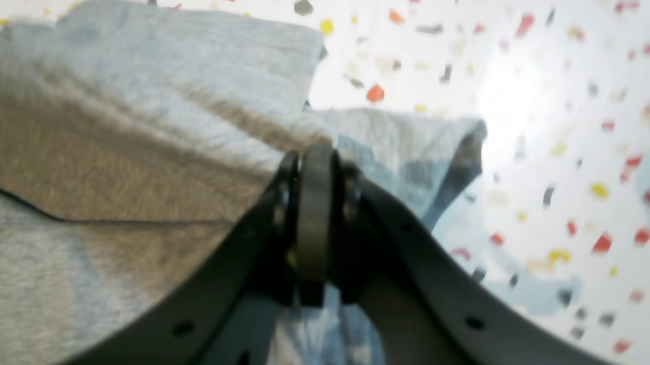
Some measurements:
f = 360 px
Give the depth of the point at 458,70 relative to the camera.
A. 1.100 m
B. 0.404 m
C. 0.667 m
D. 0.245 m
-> D. 0.245 m
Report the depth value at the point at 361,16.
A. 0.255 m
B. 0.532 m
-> A. 0.255 m
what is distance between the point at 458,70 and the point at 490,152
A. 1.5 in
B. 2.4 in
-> B. 2.4 in
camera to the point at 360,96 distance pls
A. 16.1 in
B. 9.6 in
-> B. 9.6 in
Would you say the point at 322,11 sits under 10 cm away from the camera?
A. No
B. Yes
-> A. No
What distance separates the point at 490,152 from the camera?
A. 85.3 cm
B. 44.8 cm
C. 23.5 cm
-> C. 23.5 cm
